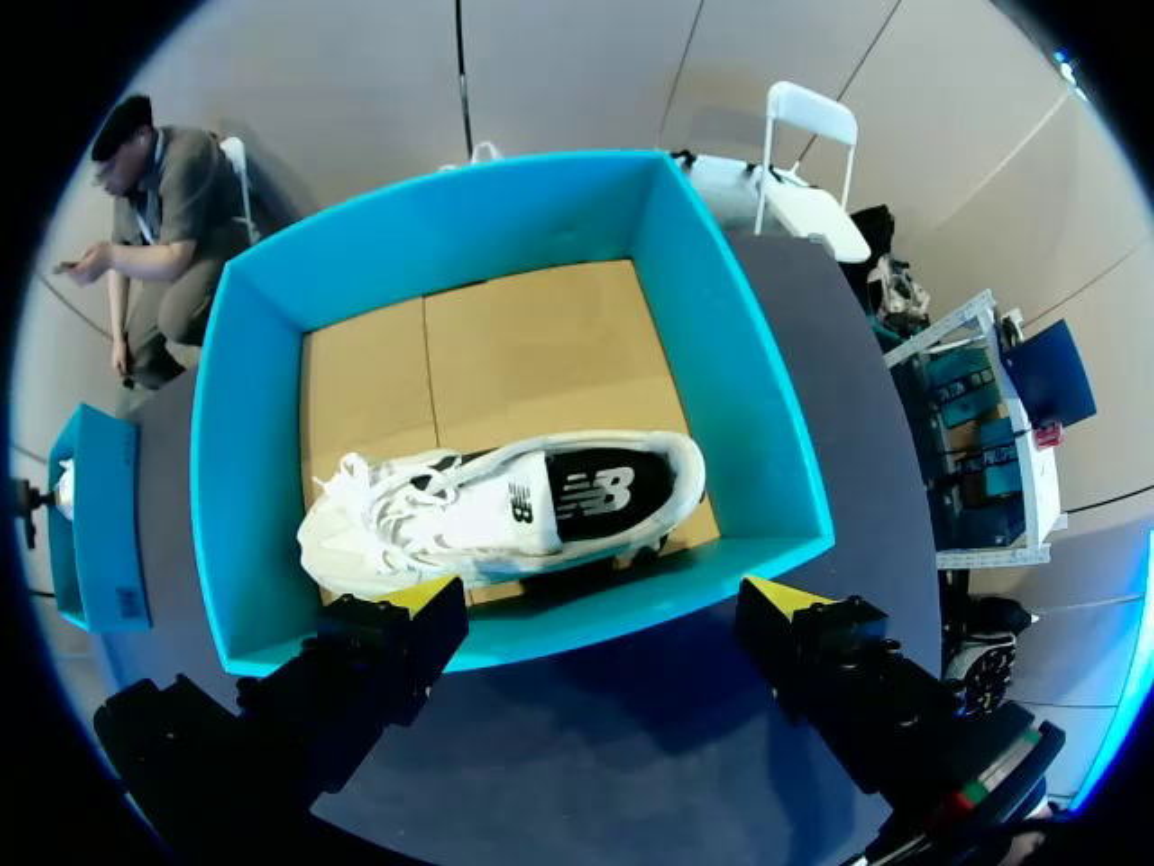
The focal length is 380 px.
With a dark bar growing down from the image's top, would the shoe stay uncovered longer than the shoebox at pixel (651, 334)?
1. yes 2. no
1
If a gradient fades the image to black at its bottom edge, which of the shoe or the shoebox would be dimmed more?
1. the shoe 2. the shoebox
1
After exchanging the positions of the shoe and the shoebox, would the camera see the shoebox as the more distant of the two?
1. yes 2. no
2
